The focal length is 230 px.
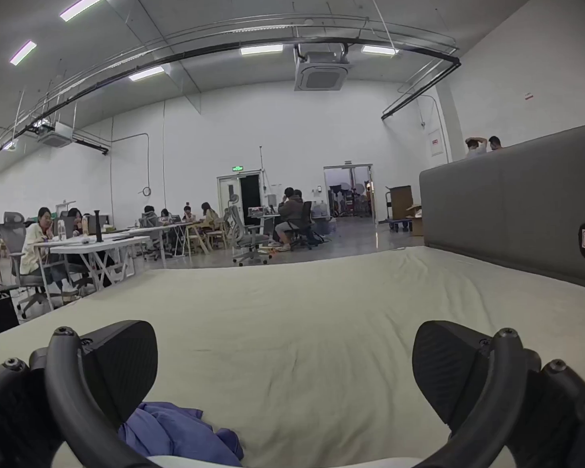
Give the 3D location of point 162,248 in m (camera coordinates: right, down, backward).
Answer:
(-1.676, 0.220, -2.633)

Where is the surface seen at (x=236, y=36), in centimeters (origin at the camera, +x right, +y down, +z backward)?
(-134.3, -483.3, -404.2)

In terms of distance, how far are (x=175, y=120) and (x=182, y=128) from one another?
1.491 ft

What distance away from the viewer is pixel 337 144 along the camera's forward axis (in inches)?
280.43

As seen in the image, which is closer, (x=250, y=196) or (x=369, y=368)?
(x=369, y=368)

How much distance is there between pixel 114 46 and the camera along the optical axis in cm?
295.3

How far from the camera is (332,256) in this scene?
3864 mm

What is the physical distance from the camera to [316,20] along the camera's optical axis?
11.828 feet

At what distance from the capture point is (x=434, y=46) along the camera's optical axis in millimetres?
4026

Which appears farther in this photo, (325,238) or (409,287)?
(325,238)

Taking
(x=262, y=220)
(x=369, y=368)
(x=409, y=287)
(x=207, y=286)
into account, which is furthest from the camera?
(x=262, y=220)

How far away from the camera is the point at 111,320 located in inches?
24.98

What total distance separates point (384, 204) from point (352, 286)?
23.895 feet

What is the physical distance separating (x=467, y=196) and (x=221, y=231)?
5.446 m

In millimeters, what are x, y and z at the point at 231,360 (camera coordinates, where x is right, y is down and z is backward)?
(-143, 310, -484)

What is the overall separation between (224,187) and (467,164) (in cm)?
696.2

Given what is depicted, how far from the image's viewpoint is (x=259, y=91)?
670.3 cm

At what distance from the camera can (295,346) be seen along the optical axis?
54.1 cm

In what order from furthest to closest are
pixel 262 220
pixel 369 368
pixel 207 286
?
pixel 262 220 > pixel 207 286 > pixel 369 368

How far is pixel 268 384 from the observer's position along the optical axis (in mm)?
402

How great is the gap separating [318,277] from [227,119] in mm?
7306

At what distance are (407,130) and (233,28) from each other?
6.757m

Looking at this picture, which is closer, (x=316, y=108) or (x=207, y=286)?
(x=207, y=286)
